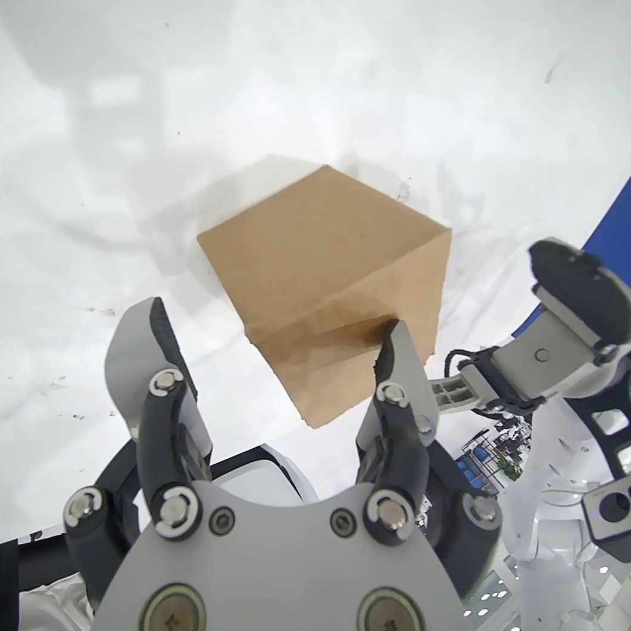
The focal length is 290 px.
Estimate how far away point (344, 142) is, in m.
0.145
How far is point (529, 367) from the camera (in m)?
0.174
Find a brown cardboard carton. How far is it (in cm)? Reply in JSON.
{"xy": [316, 268], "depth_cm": 10.8}
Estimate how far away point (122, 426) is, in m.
0.215
